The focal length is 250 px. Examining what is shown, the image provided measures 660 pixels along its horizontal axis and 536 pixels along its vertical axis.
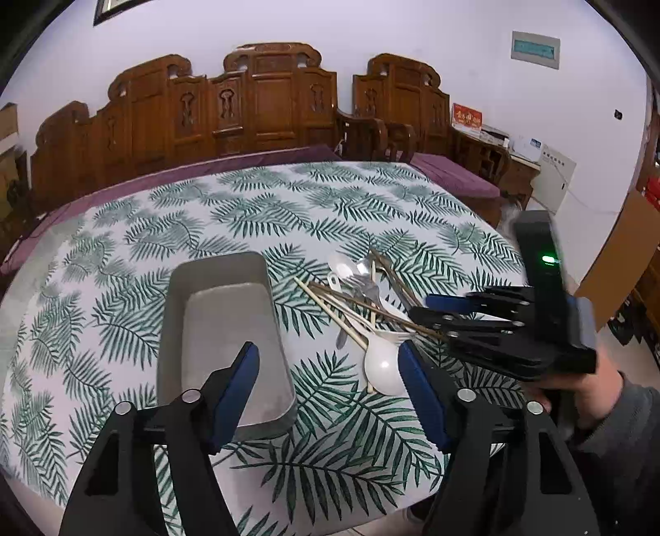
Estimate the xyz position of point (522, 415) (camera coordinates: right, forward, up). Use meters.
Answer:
(0.067, 0.060, -0.047)

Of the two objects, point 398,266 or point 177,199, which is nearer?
point 398,266

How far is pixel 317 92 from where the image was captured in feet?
3.634

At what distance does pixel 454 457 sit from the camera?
0.050 metres

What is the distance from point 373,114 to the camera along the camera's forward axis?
49.16 inches

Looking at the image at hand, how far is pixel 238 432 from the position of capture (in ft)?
0.549

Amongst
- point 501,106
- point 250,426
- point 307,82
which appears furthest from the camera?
point 501,106

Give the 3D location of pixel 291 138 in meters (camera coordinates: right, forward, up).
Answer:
(-0.207, 1.196, 0.758)

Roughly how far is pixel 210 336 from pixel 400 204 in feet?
1.572

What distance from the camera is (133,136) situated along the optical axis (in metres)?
0.893

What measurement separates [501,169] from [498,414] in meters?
1.498

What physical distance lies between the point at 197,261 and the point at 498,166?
1.502 meters

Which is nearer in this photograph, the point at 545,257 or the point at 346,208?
the point at 545,257

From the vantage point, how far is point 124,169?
95.6 centimetres

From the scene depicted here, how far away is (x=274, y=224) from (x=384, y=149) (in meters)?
0.612

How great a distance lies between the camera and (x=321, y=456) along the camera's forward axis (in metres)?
0.189

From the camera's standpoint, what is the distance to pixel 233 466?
0.171 m
